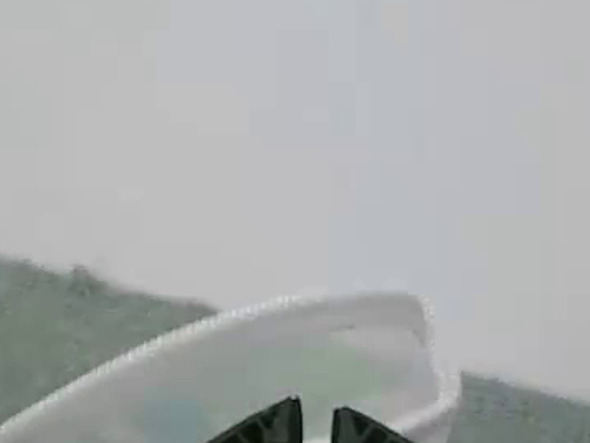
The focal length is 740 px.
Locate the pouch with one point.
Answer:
[238,352]

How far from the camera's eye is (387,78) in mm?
466

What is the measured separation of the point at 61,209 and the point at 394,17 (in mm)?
302

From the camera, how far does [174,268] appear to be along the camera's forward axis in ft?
1.904

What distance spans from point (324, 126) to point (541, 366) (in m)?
0.217

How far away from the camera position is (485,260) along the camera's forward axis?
18.77 inches

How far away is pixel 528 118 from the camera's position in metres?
0.437

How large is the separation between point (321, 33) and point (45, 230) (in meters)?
0.283

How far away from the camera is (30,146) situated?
0.592 meters

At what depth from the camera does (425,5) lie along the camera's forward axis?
1.463 feet

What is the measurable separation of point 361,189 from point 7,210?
0.983ft

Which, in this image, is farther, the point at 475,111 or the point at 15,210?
the point at 15,210

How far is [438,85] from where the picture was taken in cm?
45.4

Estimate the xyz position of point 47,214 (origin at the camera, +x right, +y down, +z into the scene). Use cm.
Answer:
(-19.2, -0.5, 60.8)

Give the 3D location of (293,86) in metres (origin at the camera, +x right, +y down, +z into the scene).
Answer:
(-0.001, -0.087, 0.494)

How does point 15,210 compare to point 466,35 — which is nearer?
point 466,35

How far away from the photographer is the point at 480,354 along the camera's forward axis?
0.502 metres
